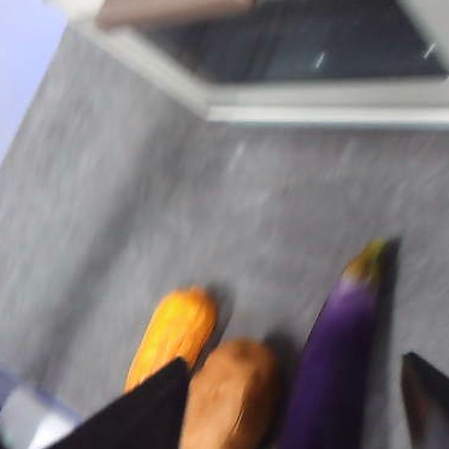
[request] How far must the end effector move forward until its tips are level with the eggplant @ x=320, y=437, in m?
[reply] Approx. 0.150m.
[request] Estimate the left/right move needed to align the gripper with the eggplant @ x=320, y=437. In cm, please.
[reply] It's 1.5cm right.
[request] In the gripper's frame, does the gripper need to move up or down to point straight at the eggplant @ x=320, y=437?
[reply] The gripper should go down.
